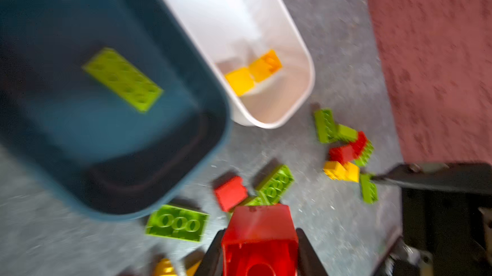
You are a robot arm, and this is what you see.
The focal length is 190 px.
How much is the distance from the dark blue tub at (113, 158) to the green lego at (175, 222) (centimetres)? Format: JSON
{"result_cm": 9.6}
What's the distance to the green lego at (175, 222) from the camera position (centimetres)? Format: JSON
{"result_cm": 22.0}
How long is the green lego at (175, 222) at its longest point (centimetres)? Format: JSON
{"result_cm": 6.4}
